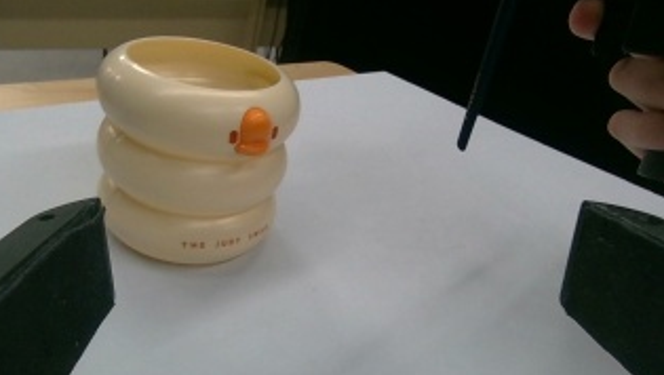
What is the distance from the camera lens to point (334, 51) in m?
1.472

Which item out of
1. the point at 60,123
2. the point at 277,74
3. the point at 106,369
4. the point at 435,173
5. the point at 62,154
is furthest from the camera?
the point at 435,173

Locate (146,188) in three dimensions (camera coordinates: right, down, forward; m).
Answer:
(-0.090, 0.000, 0.215)

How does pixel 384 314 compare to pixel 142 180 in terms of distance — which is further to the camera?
pixel 384 314

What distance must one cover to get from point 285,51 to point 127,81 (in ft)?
5.065

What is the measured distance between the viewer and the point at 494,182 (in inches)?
17.81

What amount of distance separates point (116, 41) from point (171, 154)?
158.5 centimetres

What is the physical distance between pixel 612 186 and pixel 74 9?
1.531 meters

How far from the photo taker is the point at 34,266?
0.064m

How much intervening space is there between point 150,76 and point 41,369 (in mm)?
160

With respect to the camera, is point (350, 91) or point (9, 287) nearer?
point (9, 287)

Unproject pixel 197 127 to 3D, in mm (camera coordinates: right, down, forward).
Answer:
(-60, -27, 199)

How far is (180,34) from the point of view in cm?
171.6

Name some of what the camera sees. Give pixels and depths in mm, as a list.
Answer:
- cup (197, 148): 204 mm

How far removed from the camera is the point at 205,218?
0.229 metres

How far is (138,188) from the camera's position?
21.7 cm

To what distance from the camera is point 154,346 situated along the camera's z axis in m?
0.196

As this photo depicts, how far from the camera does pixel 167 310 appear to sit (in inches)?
8.46
